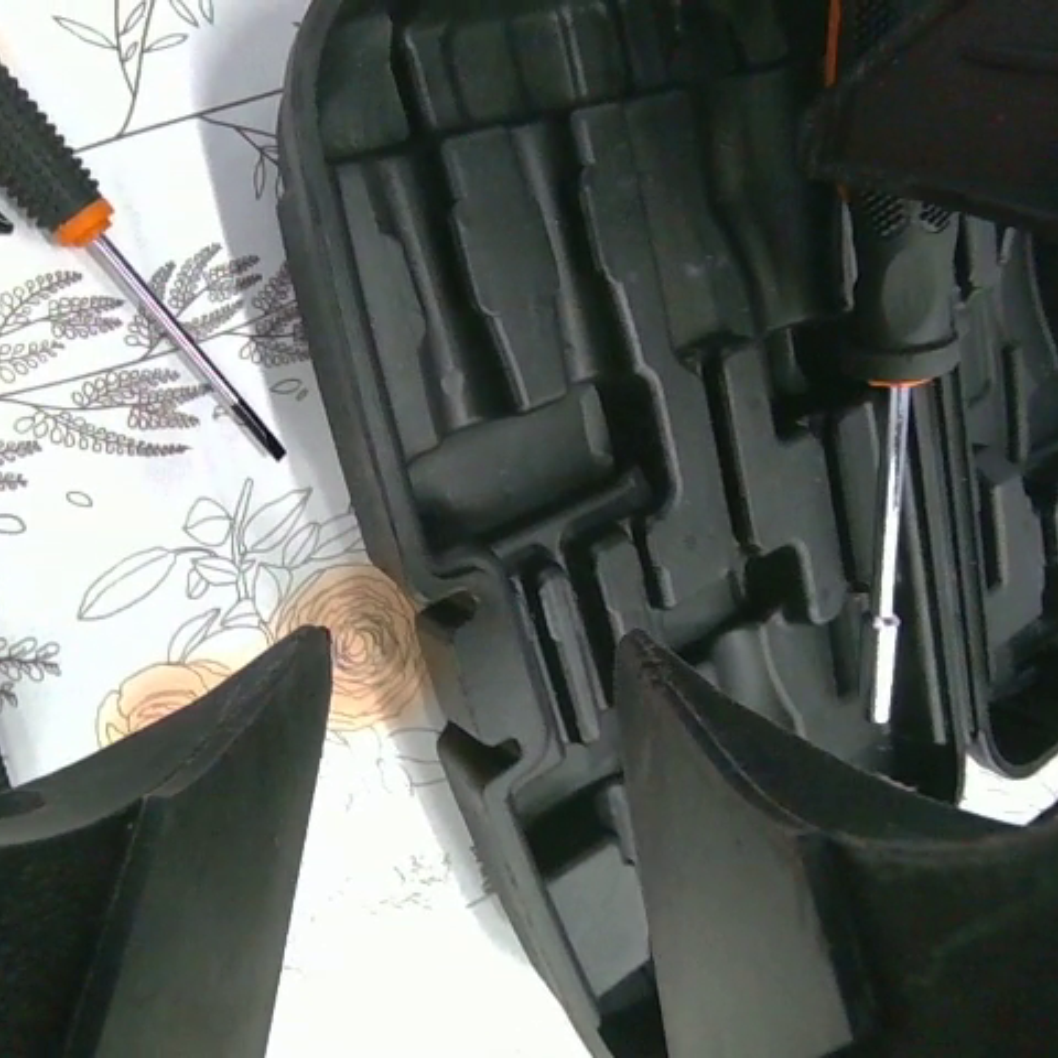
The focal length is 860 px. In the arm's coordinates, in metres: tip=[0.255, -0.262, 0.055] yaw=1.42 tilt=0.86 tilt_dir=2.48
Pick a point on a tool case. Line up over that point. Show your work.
Tool case: pixel (569, 265)
Going straight down, the gripper lands at: (439, 633)
Error right in the image: about 0.031 m
Error up in the image: about 0.069 m
Image right, in the arm's axes = (cos(yaw), sin(yaw)) = (cos(1.42), sin(1.42)) = (0.150, 0.989)
Image up, in the arm's axes = (-sin(yaw), cos(yaw)) = (-0.989, 0.150)
Move = error right * image right + error up * image up = 0.031 * (0.150, 0.989) + 0.069 * (-0.989, 0.150) = (-0.064, 0.041) m
New position = tip + move = (0.255, -0.262) + (-0.064, 0.041) = (0.191, -0.221) m
Distance to move = sqrt((-0.064)^2 + 0.041^2) = 0.076 m
Lined up before moving (within 0.02 m)? 0.076 >= 0.02, so no
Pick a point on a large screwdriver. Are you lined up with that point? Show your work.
Large screwdriver: pixel (904, 347)
Going straight down, the gripper lands at: (439, 633)
Error right in the image: about 0.106 m
Error up in the image: about 0.056 m
Image right, in the arm's axes = (cos(yaw), sin(yaw)) = (cos(1.42), sin(1.42)) = (0.150, 0.989)
Image up, in the arm's axes = (-sin(yaw), cos(yaw)) = (-0.989, 0.150)
Move = error right * image right + error up * image up = 0.106 * (0.150, 0.989) + 0.056 * (-0.989, 0.150) = (-0.039, 0.113) m
New position = tip + move = (0.255, -0.262) + (-0.039, 0.113) = (0.216, -0.149) m
Distance to move = sqrt((-0.039)^2 + 0.113^2) = 0.120 m
Lined up (within 0.02 m)? 0.120 >= 0.02, so no
